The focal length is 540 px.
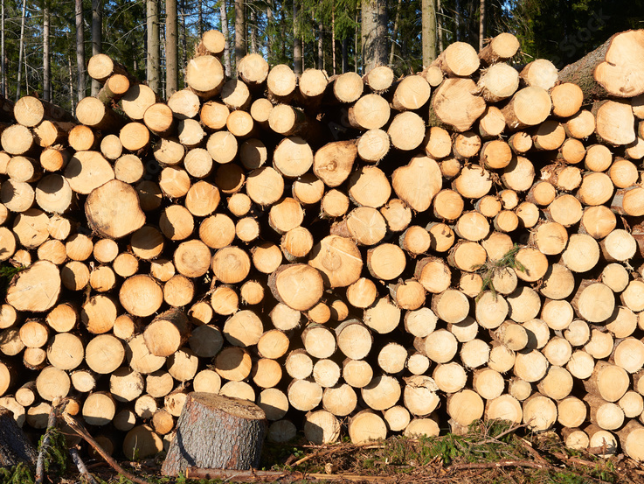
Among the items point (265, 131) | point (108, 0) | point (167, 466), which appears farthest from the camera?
point (108, 0)

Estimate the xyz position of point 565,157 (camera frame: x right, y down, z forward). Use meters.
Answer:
(1.68, -0.58, 3.73)

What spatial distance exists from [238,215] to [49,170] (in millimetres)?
1256

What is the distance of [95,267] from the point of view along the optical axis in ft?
12.1

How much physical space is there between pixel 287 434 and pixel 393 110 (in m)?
2.38

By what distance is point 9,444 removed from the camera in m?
3.10

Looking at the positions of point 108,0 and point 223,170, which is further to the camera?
point 108,0

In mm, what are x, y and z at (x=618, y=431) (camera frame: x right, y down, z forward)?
(2122, 1357, 3930)

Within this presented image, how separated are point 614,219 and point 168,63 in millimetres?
6497

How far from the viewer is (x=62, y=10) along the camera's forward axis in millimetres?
16942

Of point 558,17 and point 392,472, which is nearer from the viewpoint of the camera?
point 392,472

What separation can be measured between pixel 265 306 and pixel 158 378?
0.88 metres

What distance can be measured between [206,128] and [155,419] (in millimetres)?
2023

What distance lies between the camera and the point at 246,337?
146 inches

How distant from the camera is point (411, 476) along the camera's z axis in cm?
342

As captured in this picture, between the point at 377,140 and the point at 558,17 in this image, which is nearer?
the point at 377,140

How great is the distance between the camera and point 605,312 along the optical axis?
12.3 feet

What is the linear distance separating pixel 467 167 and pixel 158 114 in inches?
82.1

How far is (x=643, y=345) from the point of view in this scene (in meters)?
3.86

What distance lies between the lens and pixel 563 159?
378cm

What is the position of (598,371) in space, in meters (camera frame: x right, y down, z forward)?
(1.95, 0.91, 3.85)

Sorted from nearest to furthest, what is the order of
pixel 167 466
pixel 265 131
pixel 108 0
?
1. pixel 167 466
2. pixel 265 131
3. pixel 108 0

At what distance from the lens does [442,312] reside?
3687 millimetres
